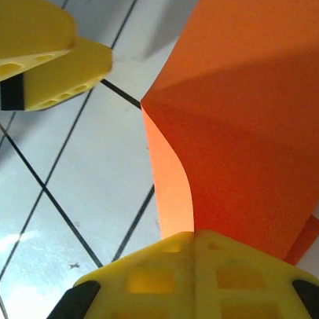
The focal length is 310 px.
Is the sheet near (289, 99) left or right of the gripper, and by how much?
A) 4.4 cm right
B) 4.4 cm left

A

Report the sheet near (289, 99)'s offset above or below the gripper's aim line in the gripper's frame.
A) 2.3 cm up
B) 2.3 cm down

A

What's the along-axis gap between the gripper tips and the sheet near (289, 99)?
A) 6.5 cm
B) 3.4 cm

A

